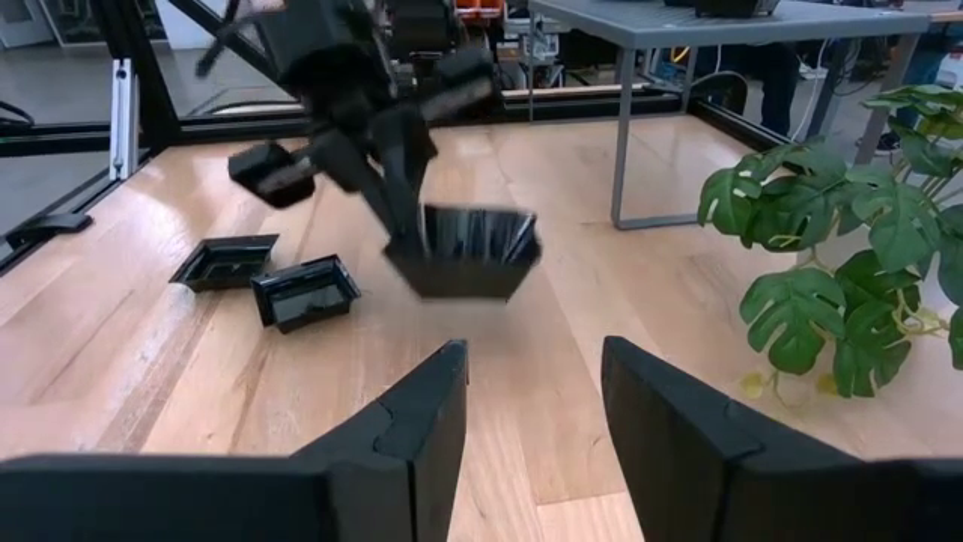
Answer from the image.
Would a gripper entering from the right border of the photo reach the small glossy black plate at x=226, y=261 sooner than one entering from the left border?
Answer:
No.
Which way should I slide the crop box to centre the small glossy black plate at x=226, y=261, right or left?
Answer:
Left.
